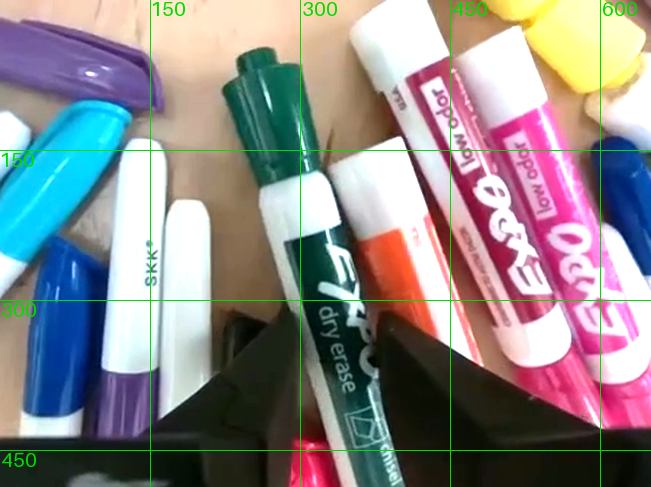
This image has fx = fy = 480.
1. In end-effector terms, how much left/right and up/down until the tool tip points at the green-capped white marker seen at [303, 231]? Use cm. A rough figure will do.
1 left, 3 up
